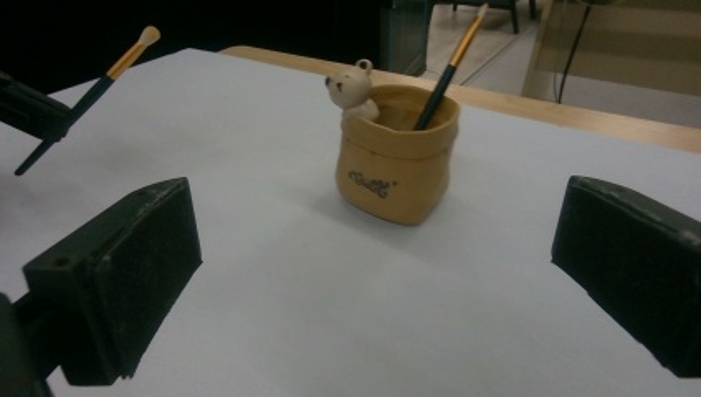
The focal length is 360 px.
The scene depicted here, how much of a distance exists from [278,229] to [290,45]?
1.530 metres

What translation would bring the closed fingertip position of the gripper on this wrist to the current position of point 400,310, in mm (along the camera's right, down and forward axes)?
(21, 56, 94)

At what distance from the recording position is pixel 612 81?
126.7 centimetres

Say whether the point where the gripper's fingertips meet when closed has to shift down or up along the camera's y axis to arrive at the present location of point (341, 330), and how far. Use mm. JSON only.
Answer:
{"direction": "down", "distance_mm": 64}

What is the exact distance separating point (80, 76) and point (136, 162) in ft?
3.229

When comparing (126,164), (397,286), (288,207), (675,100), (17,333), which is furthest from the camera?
(675,100)

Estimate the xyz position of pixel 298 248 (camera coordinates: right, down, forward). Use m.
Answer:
(-0.035, 0.034, 0.248)

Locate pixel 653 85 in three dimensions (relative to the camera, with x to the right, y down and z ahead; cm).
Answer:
(103.4, -38.8, 120.8)

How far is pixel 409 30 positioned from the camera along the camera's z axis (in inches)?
71.31

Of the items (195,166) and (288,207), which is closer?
(288,207)

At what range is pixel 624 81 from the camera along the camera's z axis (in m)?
1.248

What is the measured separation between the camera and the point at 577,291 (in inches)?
8.23

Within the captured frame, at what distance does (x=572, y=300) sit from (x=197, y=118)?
15.77 inches

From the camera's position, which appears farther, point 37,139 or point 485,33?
point 485,33

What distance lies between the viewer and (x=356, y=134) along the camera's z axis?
0.234 meters

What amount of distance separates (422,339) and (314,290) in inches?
2.74

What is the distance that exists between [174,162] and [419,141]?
0.808 feet

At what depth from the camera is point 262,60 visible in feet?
2.024

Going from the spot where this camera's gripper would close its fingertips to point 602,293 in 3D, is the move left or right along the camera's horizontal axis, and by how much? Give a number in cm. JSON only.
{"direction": "right", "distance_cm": 4.5}

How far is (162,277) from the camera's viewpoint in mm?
74

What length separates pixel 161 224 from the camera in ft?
0.244

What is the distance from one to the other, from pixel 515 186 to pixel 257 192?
212 millimetres

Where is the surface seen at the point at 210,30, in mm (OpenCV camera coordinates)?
(-532, -649, 1370)

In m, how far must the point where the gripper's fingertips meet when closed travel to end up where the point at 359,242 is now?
0.140

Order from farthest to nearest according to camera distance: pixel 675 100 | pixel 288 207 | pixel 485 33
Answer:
pixel 485 33
pixel 675 100
pixel 288 207

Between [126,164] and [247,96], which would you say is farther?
[247,96]

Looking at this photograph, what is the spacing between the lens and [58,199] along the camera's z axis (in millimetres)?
307
